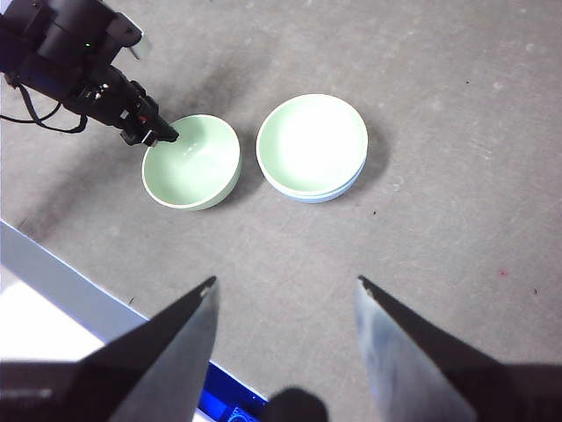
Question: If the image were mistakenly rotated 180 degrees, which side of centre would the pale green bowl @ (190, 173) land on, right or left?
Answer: right

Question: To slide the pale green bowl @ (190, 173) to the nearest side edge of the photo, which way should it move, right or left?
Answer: left

